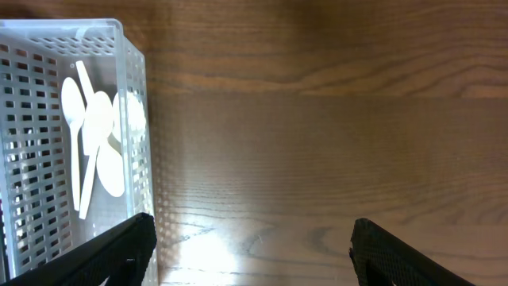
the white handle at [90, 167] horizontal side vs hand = left
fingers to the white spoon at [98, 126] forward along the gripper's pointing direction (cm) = 22
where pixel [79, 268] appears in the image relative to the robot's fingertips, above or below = below
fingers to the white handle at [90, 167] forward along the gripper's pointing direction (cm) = 21
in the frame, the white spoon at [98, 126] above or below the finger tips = above
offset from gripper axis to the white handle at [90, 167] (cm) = 20 to the left, then 9 down
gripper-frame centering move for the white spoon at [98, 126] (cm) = 19 to the left, then 4 down
